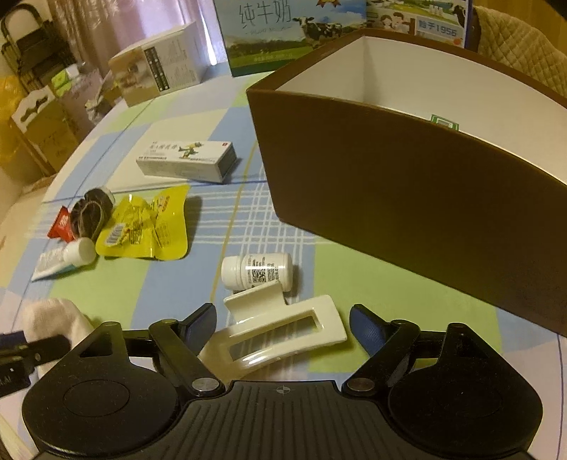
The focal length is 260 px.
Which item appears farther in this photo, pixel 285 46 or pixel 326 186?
pixel 285 46

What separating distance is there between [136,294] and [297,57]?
0.486 m

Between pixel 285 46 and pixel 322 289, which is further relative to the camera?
pixel 285 46

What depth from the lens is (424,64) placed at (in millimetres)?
234

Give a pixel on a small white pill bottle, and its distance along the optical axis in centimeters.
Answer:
(256, 270), 17.4 centimeters

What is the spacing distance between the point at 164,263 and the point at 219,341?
110 mm

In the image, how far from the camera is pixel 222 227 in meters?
0.235

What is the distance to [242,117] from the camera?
34.5 cm

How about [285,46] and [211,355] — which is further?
[285,46]

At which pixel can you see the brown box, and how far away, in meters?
(407, 197), 0.134 meters

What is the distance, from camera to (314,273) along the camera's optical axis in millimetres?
197

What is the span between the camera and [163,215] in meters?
0.229

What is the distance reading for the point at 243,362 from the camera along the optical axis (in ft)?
0.457

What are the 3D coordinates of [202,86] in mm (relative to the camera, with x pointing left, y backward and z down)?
(161, -449, -320)

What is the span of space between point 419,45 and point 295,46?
266mm

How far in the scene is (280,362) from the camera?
16.2 cm

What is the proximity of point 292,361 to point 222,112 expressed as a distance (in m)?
0.360

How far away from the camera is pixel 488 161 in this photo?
0.087 meters

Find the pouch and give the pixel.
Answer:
(49,318)

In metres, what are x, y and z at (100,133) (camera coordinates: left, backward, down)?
(0.385, -0.426, -0.237)
